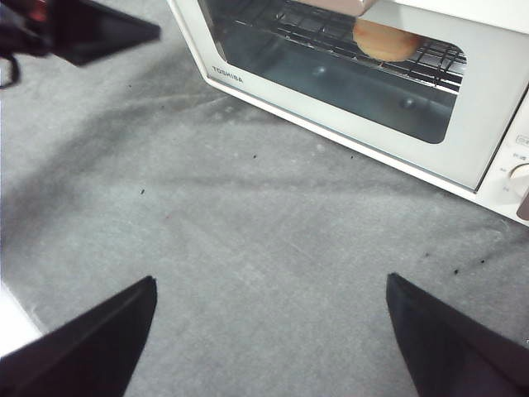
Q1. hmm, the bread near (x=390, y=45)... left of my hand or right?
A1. Right

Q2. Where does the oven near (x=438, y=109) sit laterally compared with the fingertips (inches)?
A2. 6.3 inches right

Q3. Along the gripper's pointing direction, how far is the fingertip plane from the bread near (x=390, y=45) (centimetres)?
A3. 19.4 centimetres

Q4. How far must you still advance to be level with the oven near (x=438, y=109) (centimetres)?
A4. 25.8 centimetres

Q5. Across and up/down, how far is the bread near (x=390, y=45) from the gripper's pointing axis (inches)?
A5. 3.4 inches right, 3.0 inches up

